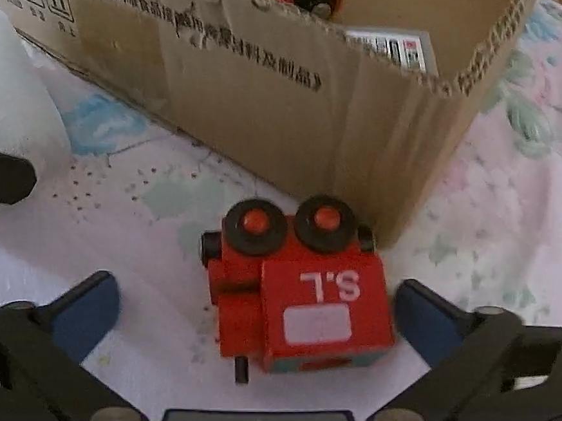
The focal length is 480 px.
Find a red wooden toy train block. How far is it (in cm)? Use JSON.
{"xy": [297, 287], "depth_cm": 12.7}
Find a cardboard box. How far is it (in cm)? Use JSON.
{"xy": [268, 84], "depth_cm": 13.5}
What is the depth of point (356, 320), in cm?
12.2
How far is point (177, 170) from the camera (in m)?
0.18
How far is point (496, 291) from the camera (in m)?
0.15
